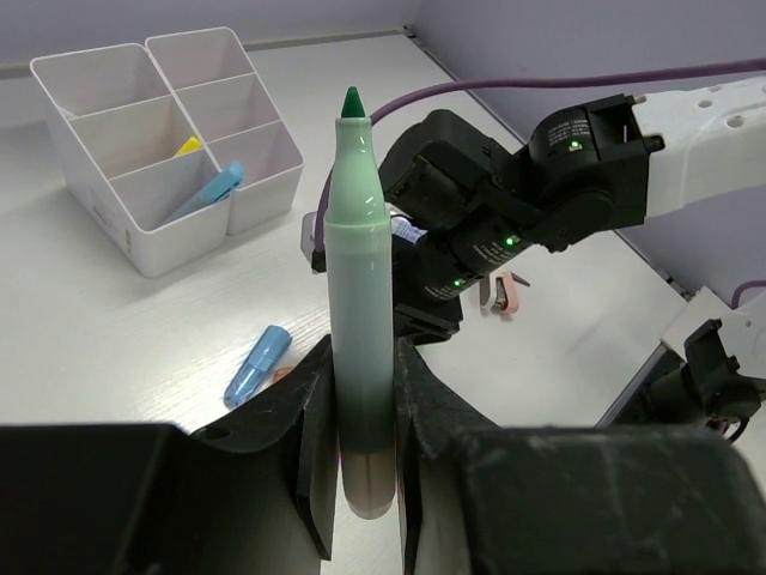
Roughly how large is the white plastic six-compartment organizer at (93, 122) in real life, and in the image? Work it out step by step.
Real span ≈ 21.3 cm
Opposite edges: (67, 182), (262, 84)
Span in pixels = √((262 − 67)² + (182 − 84)²) = 218 px
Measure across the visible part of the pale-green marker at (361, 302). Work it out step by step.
Real span ≈ 1.4 cm
Opposite edges: (330, 303), (392, 302)
Span in pixels = √((392 − 330)² + (303 − 302)²) = 62 px
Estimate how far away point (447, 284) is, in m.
0.37
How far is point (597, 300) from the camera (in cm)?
65.0
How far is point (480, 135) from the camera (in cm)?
32.0
